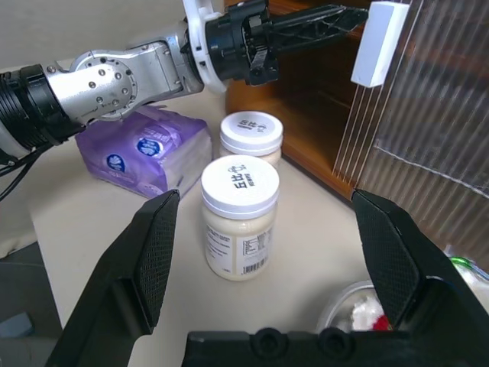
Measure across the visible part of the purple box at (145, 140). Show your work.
Physical size: about 9.2 cm
Endpoints: (131, 190), (155, 108)
Size in the image = sqrt((155 - 131)^2 + (190 - 108)^2) = 85 px
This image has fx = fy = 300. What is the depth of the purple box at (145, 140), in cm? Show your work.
Depth = focal length * physical size / size in the image = 300 * 9.2 / 85 = 32.5 cm
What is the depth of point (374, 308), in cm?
20.4
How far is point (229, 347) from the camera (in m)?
0.059
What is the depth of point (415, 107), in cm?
23.3
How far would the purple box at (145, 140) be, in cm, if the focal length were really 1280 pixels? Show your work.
Depth = focal length * physical size / size in the image = 1280 * 9.2 / 85 = 138.5 cm
